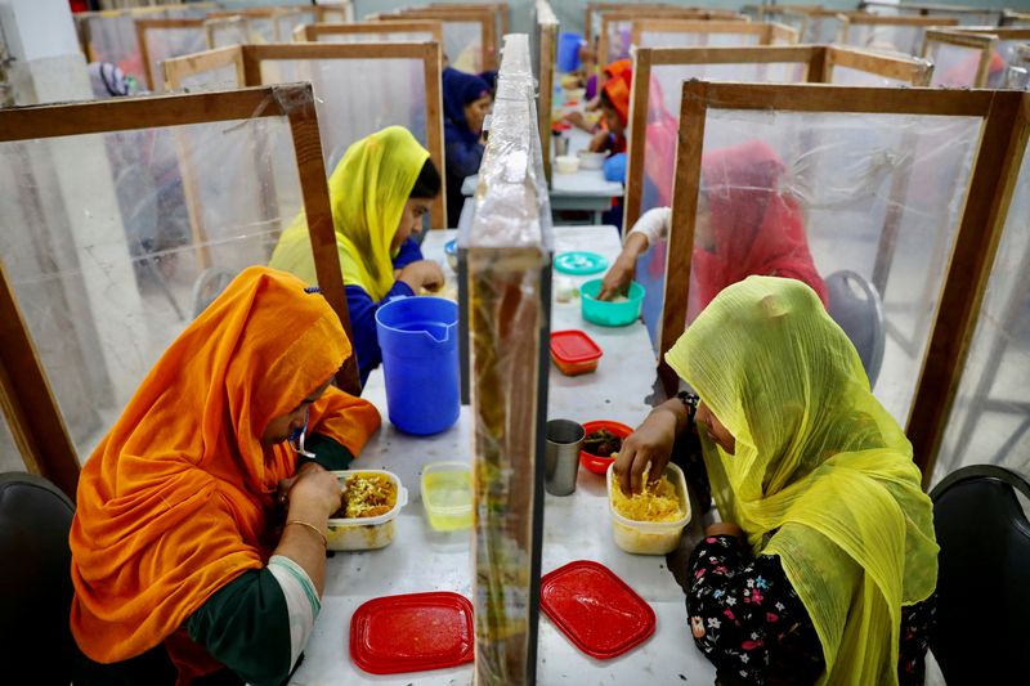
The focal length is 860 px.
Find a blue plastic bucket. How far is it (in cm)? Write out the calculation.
Pixel: (420, 363)
Edge pixels: (415, 297), (426, 435)
Span in pixels = sqrt((426 - 415)**2 + (435 - 297)**2) = 138 px
Physical span ~ 23.5 cm
Distance from the camera = focal length * physical span / span in pixels = 860 * 23.5 / 138 = 146.4 cm
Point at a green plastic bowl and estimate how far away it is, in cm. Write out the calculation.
Pixel: (608, 308)
Edge pixels: (580, 300), (639, 308)
Span in pixels = sqrt((639 - 580)**2 + (308 - 300)**2) = 60 px
Physical span ~ 13.4 cm
Distance from the camera = focal length * physical span / span in pixels = 860 * 13.4 / 60 = 192.1 cm
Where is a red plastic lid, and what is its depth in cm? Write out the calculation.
Pixel: (412, 632)
Edge pixels: (350, 641), (473, 626)
Span in pixels = sqrt((473 - 350)**2 + (641 - 626)**2) = 124 px
Physical span ~ 15.9 cm
Distance from the camera = focal length * physical span / span in pixels = 860 * 15.9 / 124 = 110.3 cm
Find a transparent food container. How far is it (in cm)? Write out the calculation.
Pixel: (650, 529)
Edge pixels: (621, 547), (685, 487)
Span in pixels = sqrt((685 - 621)**2 + (547 - 487)**2) = 88 px
Physical span ~ 12.6 cm
Distance from the camera = focal length * physical span / span in pixels = 860 * 12.6 / 88 = 123.1 cm
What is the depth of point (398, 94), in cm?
235.6
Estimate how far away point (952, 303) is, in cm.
155.3
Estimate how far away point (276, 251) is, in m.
1.610
